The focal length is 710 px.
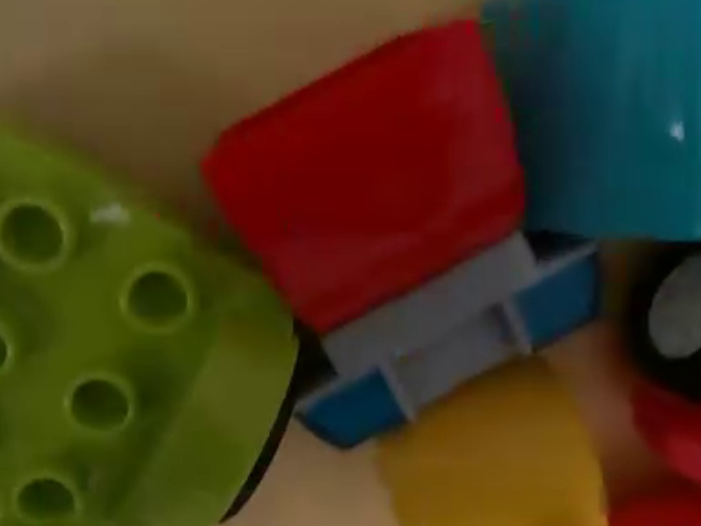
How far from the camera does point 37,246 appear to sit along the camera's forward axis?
0.283ft

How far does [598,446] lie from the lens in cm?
12.5

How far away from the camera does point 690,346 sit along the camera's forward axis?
10.1 centimetres

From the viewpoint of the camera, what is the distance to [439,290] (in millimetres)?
97

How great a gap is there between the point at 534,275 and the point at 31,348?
66 millimetres

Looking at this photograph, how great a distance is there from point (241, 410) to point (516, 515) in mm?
47

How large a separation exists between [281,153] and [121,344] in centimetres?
3.2

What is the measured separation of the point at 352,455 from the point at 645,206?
0.207 ft

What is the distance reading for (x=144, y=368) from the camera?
89 mm

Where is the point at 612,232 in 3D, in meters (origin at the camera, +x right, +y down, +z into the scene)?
(0.033, -0.004, 0.091)

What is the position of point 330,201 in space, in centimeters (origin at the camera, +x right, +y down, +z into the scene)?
(-0.2, -0.7, 8.3)

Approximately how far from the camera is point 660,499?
124mm

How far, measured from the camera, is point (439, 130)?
8.2cm

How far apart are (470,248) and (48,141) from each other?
2.43 inches

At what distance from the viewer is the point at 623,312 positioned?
11.8 centimetres

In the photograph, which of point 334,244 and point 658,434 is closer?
point 334,244

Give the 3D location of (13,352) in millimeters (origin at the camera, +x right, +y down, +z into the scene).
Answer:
(-41, 11, 86)

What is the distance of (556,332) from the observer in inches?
4.06

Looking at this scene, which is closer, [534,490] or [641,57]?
[641,57]
